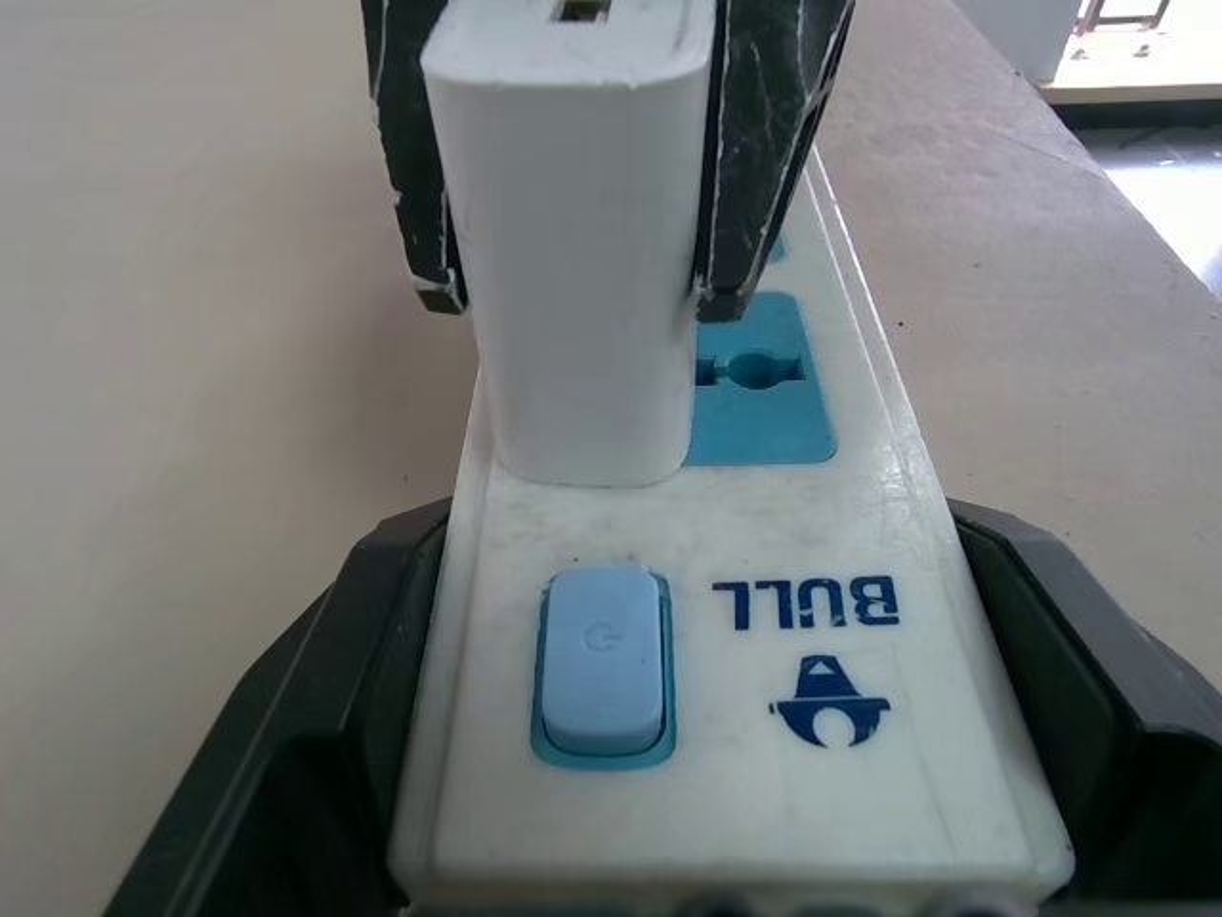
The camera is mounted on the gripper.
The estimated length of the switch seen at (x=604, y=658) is 19 mm.
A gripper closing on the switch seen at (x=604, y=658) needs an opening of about 12 mm.
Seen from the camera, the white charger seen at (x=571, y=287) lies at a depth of 68 mm.
